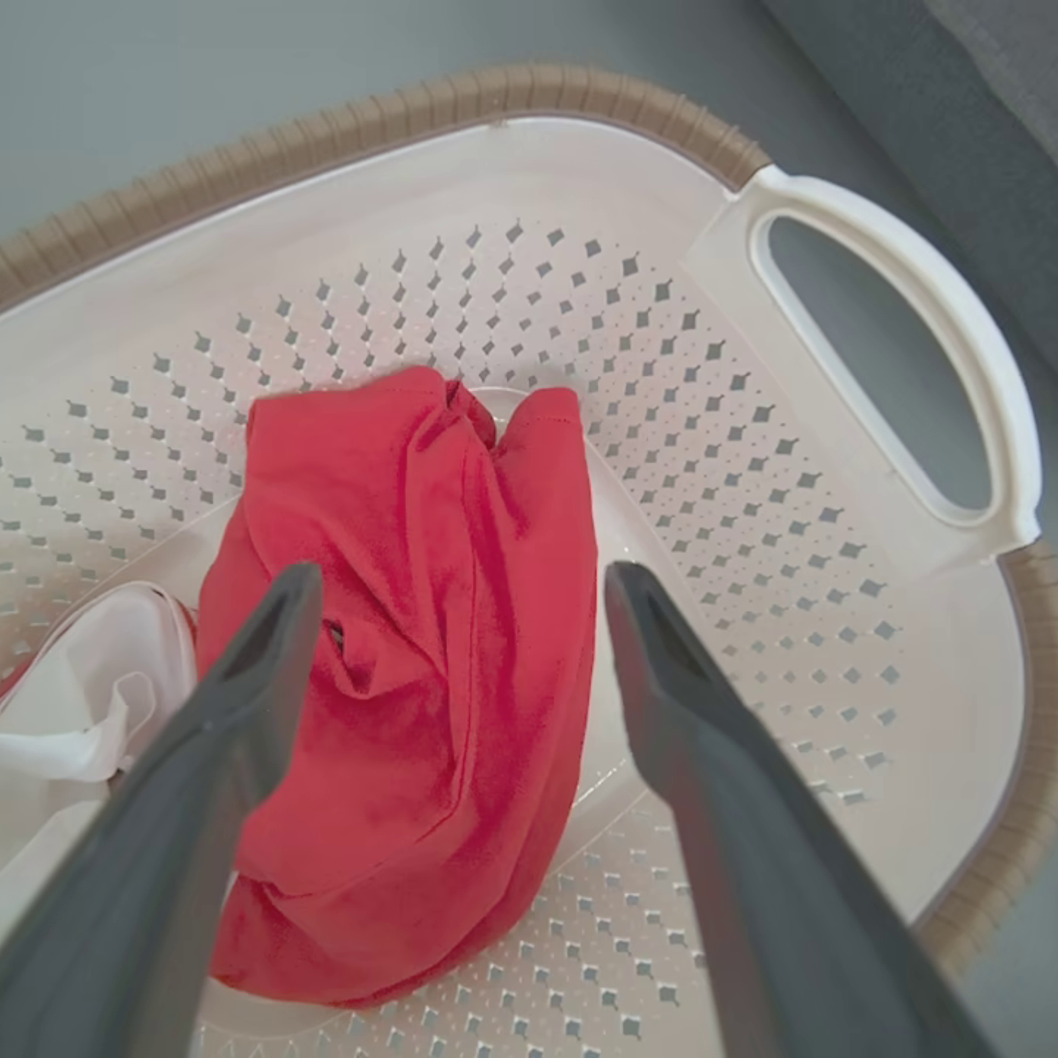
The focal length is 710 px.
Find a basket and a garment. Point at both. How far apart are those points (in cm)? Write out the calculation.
Basket: at (495, 225), depth: about 22.5 cm
Garment: at (397, 842), depth: about 20.7 cm
Offset in the image plane: about 19.2 cm
Depth offset = 22.5 - 20.7 = 1.8 cm
Straight-line distance = sqrt(offset in the image plane^2 + depth offset^2) = sqrt(19.2^2 + 1.8^2) = 19.3 cm
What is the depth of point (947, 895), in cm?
14.8
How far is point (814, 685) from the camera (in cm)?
22.6
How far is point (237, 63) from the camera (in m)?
0.323
